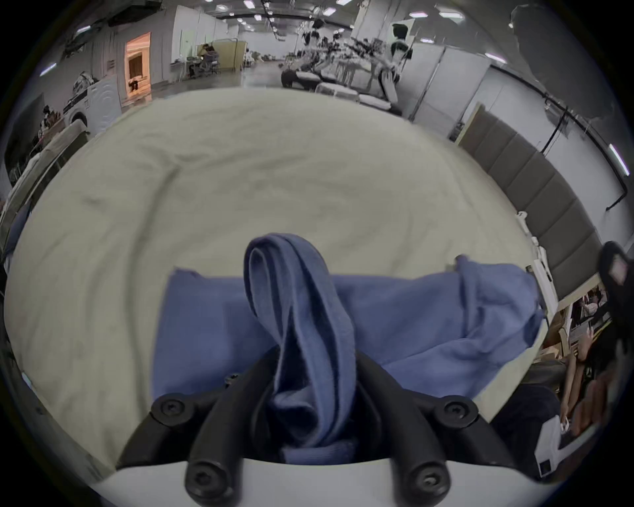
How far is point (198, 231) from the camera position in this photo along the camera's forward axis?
160 millimetres

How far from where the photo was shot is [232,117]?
0.329 metres

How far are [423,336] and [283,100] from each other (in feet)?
2.319

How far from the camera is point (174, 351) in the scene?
0.097 metres

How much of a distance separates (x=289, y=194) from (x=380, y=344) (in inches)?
7.20

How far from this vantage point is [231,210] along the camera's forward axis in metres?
0.181

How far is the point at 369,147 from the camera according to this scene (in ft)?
1.166

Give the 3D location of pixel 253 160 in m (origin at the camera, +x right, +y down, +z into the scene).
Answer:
(-0.092, -0.136, 0.239)

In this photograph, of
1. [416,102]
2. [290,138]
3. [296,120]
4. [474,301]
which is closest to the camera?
[474,301]

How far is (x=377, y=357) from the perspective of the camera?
0.439 ft

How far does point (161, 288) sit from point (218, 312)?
0.061 meters

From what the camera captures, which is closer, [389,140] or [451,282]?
[451,282]

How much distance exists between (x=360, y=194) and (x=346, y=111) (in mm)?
500

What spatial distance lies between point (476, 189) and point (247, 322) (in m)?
0.710

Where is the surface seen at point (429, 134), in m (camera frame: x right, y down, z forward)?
(0.568, -0.610, 0.714)

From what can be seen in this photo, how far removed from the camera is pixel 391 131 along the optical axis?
49.4cm

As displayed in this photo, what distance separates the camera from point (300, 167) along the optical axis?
0.249 meters

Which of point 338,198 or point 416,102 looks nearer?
point 338,198

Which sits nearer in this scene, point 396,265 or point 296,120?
point 396,265

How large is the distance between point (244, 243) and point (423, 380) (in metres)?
0.202

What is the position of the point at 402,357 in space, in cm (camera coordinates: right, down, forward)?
(7.3, 8.9, 13.6)

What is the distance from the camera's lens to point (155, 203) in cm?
16.3

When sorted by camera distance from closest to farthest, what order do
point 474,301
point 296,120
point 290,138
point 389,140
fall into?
1. point 474,301
2. point 290,138
3. point 296,120
4. point 389,140
